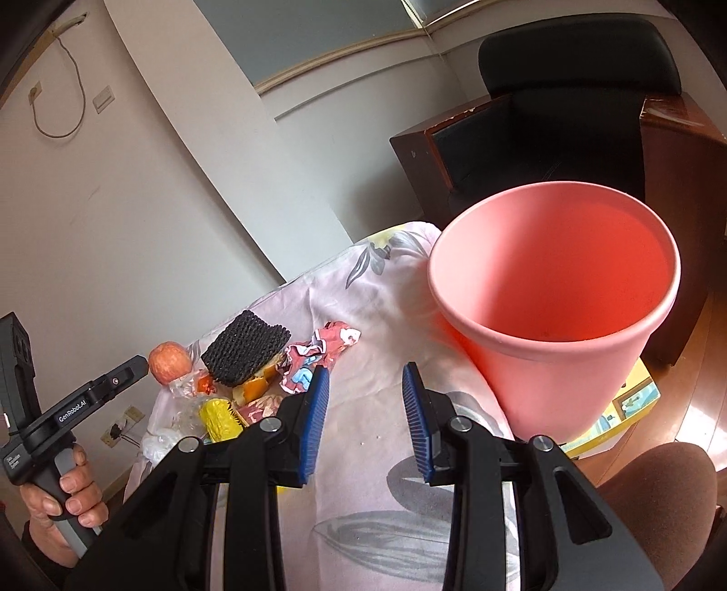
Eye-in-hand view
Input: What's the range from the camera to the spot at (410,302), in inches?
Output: 10.2 inches.
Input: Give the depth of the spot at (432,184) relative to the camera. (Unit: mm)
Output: 775 millimeters.
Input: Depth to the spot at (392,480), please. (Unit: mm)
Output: 150 millimeters.
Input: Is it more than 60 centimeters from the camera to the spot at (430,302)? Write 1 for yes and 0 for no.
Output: 0
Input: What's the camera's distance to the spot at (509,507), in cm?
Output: 10.4 centimeters.
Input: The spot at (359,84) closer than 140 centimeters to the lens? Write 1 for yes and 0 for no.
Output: 1
